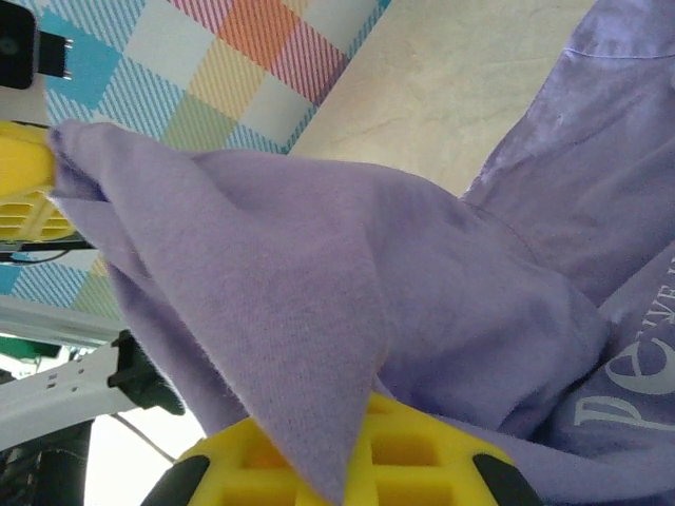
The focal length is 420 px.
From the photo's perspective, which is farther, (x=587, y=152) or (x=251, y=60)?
(x=251, y=60)

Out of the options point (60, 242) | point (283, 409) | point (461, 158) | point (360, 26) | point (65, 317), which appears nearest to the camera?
point (283, 409)

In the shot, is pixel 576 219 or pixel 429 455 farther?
pixel 576 219

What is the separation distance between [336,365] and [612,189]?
261mm

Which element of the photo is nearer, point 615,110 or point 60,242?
point 60,242

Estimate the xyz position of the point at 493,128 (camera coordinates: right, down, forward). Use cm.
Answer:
(13.7, -10.8, 35.3)

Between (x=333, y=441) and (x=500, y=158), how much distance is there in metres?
0.313

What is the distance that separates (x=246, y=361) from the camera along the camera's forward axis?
0.226 ft

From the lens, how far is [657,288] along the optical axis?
203 millimetres

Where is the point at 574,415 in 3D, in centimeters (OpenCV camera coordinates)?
(11.1, 7.4, 18.8)

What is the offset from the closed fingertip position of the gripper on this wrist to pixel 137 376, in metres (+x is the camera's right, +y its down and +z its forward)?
(-0.188, 0.082, 0.301)

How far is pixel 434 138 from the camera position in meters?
0.403

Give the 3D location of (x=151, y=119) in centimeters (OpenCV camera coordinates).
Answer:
(-25.9, -19.3, 58.9)

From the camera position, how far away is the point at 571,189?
0.919 feet

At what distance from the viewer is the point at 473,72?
0.393 m

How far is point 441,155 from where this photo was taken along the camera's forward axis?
388mm

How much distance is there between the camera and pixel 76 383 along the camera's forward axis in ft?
1.323

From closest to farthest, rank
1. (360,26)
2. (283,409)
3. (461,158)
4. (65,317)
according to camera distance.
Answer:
(283,409) → (461,158) → (360,26) → (65,317)

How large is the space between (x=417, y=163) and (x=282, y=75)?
12.59 inches

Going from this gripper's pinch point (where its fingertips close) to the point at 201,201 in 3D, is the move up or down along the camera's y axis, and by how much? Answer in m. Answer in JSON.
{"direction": "up", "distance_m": 0.047}

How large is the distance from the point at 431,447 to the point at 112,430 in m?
0.934

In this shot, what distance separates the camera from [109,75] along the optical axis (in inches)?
21.29

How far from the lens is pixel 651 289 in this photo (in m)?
0.207

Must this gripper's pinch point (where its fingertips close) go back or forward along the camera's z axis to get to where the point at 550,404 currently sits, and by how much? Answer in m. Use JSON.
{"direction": "forward", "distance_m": 0.100}

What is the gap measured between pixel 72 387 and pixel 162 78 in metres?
0.407

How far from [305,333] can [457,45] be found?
0.440m

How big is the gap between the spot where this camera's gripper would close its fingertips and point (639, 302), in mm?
193
